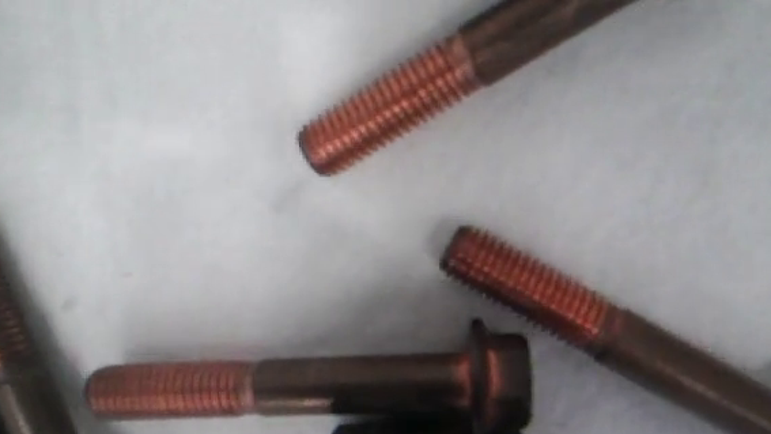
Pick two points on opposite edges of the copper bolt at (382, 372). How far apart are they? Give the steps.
True size ≈ 6.3 cm
Edges: (148, 364), (530, 378)
Apparent size = √((530 - 148)² + (378 - 364)²) = 382 px
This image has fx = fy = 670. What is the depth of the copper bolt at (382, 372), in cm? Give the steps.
Distance from the camera = focal length · true size / apparent size = 670 · 6.3 / 382 = 11.0 cm
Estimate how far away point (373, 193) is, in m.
0.109
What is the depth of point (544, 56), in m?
0.104
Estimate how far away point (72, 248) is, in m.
0.113
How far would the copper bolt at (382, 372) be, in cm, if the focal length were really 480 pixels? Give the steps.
Distance from the camera = focal length · true size / apparent size = 480 · 6.3 / 382 = 7.9 cm
